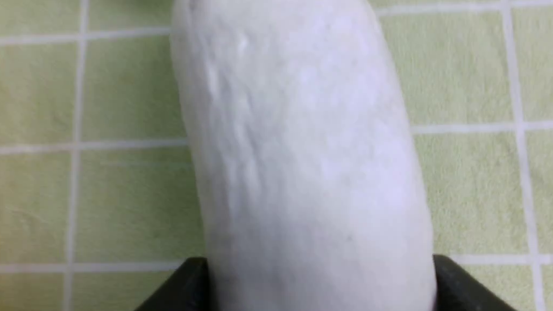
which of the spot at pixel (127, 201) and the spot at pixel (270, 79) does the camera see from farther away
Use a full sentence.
For the spot at pixel (127, 201) versus the spot at pixel (270, 79), the deeper object is the spot at pixel (127, 201).
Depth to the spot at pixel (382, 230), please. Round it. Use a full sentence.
Along the camera's viewing axis, the spot at pixel (382, 230) is 4 inches out.
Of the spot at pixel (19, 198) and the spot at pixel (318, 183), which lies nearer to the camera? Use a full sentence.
Between the spot at pixel (318, 183) and the spot at pixel (19, 198), the nearer to the camera turns out to be the spot at pixel (318, 183).
